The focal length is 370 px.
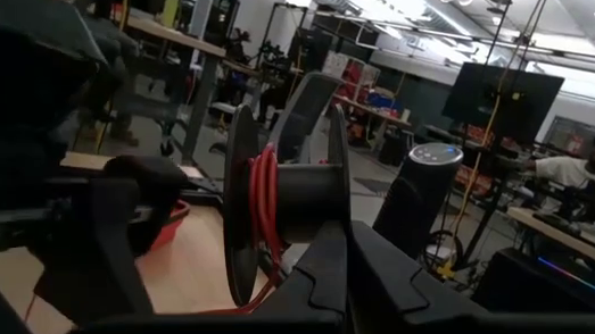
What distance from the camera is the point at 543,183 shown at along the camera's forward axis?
2205 millimetres

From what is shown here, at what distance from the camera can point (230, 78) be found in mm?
4104

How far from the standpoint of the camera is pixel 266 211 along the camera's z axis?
11.7 centimetres

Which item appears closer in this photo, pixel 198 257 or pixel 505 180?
pixel 198 257

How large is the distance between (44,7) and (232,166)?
10.6 cm

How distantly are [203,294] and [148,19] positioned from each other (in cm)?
238.0

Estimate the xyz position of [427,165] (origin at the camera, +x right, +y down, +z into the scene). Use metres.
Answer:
(0.308, -0.004, 0.866)

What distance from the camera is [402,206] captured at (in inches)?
35.78

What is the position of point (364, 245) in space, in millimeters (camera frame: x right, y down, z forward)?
(15, 18, 84)

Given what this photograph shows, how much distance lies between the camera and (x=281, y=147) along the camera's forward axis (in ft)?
6.823

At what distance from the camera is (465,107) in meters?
2.427

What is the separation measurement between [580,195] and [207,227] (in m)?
2.315

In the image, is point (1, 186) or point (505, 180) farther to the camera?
point (505, 180)

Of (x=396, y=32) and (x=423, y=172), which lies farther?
(x=396, y=32)

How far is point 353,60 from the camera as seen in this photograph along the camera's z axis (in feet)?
17.512

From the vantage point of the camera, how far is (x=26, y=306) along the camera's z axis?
1.134ft

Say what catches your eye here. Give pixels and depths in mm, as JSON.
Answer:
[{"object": "small black spool", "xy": [279, 195], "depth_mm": 119}]

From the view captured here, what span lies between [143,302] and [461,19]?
5555mm
